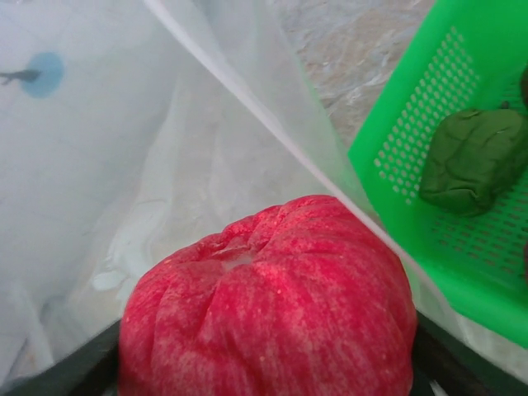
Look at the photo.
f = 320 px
Is the green basket at 464,59 closer to the image's left edge than to its right edge?
A: no
B: yes
A

Which side, left or right, should the arm veer to avoid clipping the green basket at 464,59?
A: left
B: right
A

